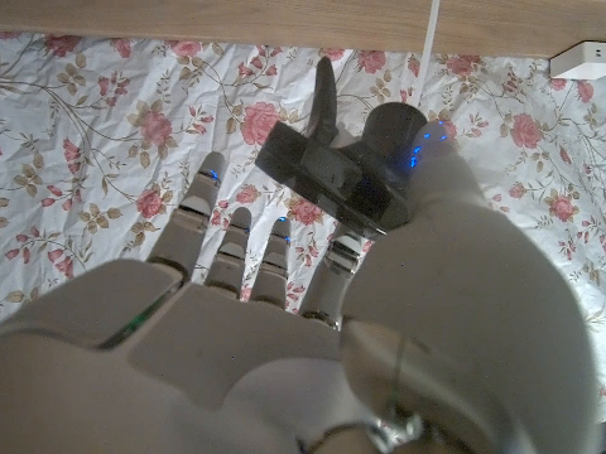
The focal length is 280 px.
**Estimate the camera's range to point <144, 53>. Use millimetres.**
514 millimetres

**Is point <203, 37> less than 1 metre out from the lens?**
yep

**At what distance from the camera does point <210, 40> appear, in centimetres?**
52.7 centimetres

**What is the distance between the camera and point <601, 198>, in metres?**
0.709 metres

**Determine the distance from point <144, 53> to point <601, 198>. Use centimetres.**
106.6 centimetres

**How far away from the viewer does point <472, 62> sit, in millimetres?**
651 millimetres

